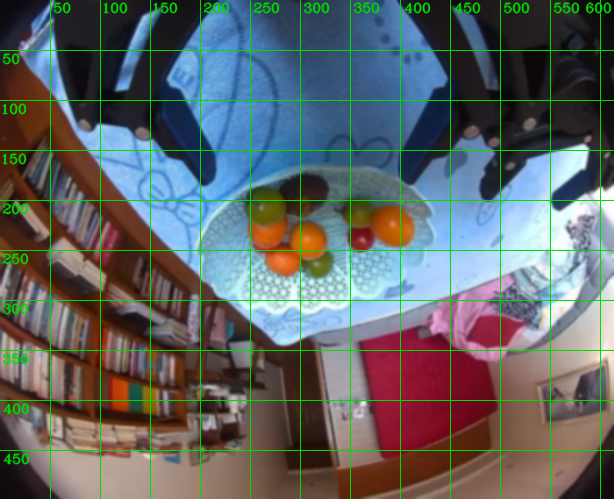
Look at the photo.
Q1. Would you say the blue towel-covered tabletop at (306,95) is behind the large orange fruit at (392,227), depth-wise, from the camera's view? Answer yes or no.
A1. no

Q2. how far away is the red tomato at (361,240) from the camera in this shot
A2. about 0.236 m

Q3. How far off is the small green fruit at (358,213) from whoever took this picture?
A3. about 0.205 m

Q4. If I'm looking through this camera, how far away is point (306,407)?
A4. about 4.420 m

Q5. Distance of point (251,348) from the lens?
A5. about 2.575 m

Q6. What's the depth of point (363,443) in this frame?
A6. about 2.314 m

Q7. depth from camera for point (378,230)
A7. about 0.194 m

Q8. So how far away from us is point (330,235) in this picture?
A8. about 0.258 m

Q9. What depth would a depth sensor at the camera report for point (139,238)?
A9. about 1.174 m

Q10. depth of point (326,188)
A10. about 0.182 m

